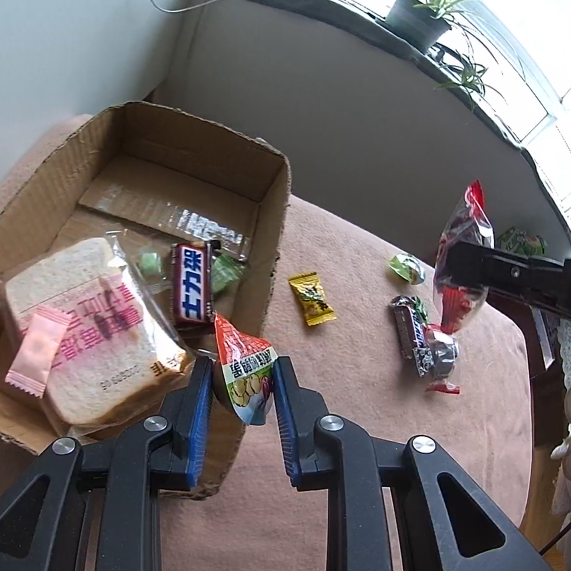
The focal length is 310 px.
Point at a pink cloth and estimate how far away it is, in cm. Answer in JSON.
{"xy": [361, 395], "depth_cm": 24.0}
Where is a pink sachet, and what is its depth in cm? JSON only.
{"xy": [35, 351], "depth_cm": 12.7}
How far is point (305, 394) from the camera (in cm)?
9.4
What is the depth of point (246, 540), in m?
0.156
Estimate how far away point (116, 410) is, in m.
0.143
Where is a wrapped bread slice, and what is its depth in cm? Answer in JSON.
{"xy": [85, 325], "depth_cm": 15.2}
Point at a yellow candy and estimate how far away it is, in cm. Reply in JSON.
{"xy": [311, 298], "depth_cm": 25.6}
